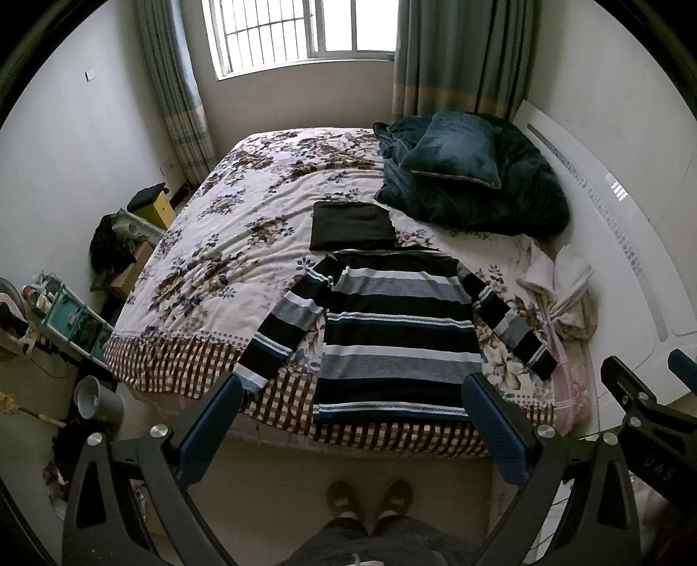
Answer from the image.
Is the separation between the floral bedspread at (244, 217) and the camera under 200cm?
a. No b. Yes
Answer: b.
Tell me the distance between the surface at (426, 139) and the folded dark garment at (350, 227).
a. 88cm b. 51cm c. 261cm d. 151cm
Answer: b.
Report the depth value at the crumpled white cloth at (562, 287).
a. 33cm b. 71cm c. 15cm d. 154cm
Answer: b.
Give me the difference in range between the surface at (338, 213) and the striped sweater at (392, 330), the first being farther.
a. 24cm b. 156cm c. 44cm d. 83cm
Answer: a.
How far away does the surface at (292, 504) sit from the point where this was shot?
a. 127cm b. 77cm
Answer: b.
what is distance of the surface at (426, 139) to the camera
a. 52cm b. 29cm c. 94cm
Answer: c.
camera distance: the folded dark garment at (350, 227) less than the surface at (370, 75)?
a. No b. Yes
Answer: b.
